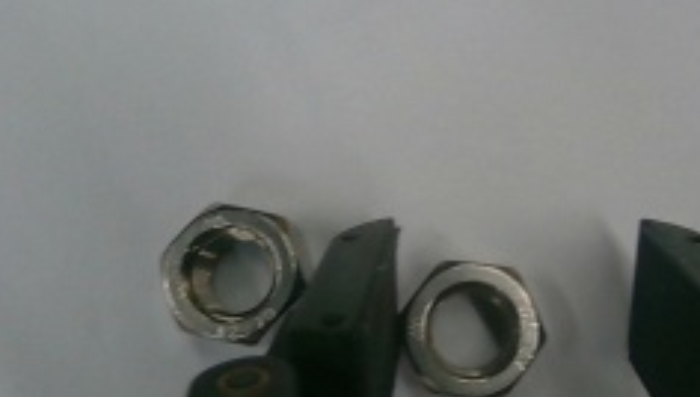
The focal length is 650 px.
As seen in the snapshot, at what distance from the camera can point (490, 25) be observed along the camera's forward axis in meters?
0.12

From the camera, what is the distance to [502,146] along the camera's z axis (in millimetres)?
113

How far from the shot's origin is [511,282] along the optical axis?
9.6 cm

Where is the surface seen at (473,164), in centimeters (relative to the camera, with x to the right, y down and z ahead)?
(2.2, -0.6, 11.3)

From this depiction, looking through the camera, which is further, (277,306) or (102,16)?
(102,16)

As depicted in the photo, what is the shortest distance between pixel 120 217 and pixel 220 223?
0.082 feet

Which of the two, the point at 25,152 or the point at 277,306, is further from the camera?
the point at 25,152

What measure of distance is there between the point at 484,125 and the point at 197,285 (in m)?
0.06

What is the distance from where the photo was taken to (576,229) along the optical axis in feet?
0.35

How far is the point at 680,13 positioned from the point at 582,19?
1.9cm

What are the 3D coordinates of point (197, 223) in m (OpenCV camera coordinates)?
(-0.023, 0.004, 0.105)

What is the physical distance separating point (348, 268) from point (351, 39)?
0.05m

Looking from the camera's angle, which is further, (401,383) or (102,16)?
(102,16)

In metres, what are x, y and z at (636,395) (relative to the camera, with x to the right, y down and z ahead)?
(0.048, 0.033, 0.101)

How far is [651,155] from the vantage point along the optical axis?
0.358 feet

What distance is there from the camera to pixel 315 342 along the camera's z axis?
0.223 feet

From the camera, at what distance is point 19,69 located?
5.01 inches

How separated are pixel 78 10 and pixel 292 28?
0.04 metres

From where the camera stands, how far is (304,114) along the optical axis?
0.12 m

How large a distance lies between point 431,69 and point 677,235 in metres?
0.05

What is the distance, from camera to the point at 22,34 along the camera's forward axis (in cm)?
12.9
